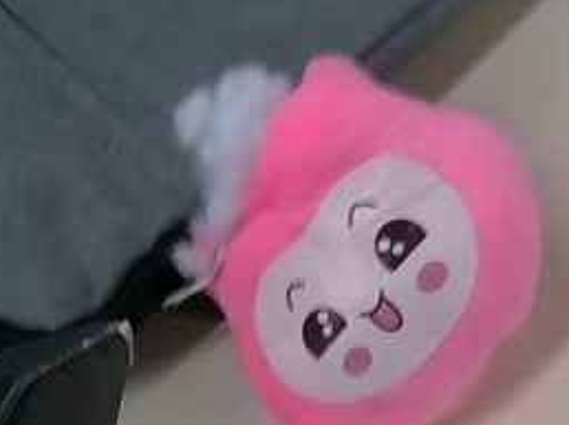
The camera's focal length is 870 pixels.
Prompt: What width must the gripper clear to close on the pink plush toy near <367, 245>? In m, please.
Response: Around 0.081 metres

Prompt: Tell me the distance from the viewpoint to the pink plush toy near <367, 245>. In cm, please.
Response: Around 20.3 centimetres

